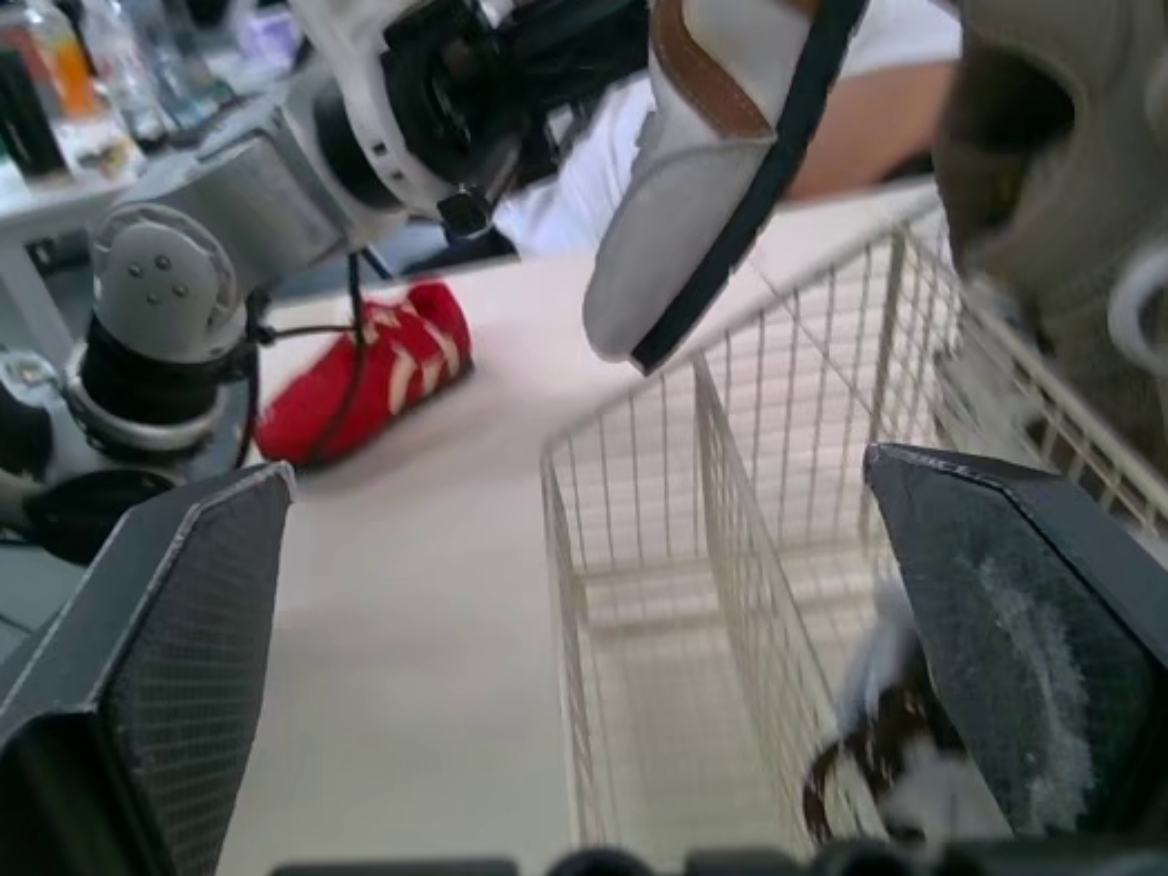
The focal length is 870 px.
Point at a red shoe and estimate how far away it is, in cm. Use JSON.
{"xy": [335, 406], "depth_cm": 52.9}
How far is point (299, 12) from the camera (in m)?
0.246
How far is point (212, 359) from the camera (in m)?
0.341
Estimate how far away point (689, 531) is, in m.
0.443
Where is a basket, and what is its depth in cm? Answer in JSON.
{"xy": [723, 556], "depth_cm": 40.3}
